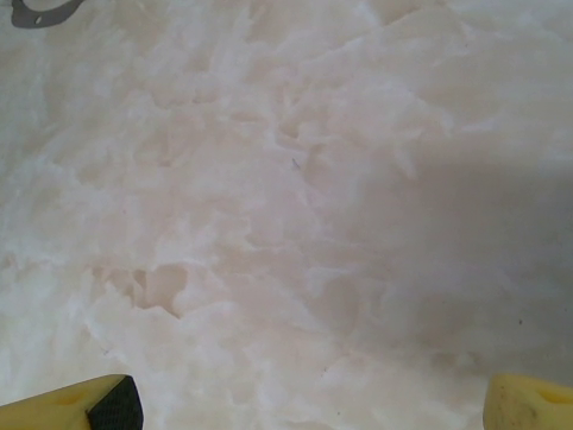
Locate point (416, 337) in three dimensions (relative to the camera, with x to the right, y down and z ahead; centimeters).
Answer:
(5.1, 4.8, 17.9)

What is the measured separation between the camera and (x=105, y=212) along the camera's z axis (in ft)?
0.98

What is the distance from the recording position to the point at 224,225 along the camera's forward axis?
0.25 m

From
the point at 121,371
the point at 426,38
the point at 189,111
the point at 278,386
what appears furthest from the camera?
the point at 189,111

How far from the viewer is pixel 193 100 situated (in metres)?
0.30

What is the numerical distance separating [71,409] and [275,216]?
0.16 metres

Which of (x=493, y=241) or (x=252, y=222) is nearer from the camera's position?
(x=493, y=241)

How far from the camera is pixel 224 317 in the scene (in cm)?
22.7

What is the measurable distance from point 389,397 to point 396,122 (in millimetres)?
121

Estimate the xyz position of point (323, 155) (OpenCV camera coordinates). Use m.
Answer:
(0.019, -0.030, 0.232)

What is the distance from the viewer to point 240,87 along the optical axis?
0.28m

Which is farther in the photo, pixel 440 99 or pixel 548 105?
pixel 440 99

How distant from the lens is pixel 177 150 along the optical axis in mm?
286

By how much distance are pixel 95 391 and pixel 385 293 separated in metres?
0.13

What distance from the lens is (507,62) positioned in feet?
0.66

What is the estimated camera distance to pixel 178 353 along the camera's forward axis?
0.765 feet

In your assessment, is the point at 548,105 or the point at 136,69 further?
the point at 136,69

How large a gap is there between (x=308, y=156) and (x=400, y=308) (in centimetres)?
9.1

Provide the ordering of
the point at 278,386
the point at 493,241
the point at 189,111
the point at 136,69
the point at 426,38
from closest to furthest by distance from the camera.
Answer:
the point at 493,241 → the point at 278,386 → the point at 426,38 → the point at 189,111 → the point at 136,69

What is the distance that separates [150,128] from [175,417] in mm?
178

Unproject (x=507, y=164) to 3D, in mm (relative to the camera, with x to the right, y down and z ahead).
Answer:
(90, -21, 186)

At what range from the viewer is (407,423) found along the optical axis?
17.0 cm

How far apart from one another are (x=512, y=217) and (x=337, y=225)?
75mm
